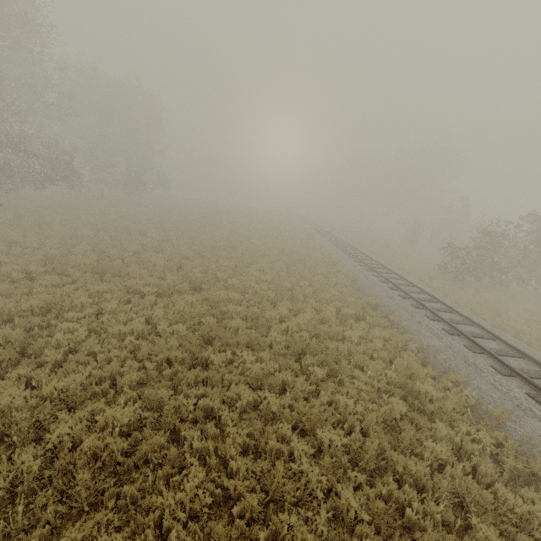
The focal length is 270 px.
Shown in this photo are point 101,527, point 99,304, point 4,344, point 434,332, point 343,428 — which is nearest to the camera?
point 101,527

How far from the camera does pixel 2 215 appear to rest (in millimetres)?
18688

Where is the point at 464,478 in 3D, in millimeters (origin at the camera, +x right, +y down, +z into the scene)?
(3734, 4011, 5207)

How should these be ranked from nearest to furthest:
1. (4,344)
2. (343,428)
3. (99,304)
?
(343,428), (4,344), (99,304)

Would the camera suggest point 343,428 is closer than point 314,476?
No

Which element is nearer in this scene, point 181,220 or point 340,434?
point 340,434

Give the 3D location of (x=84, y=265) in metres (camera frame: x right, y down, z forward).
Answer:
(-8.80, -0.22, 12.77)

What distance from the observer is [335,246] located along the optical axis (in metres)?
26.8

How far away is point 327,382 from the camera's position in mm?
7809

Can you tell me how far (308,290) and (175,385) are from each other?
8.84 meters

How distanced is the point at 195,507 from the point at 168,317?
5.79 meters

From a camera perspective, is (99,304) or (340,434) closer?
(340,434)

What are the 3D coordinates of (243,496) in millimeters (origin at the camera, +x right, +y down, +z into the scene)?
(-460, 3785, 4527)

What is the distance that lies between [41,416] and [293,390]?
5.17 meters

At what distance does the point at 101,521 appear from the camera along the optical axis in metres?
3.71

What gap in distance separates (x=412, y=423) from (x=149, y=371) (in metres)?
6.72

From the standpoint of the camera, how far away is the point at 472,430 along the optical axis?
6504mm

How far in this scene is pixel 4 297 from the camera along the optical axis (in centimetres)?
896

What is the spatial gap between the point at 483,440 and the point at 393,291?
382 inches

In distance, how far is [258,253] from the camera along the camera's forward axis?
20516 millimetres

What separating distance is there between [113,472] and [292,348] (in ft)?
16.8
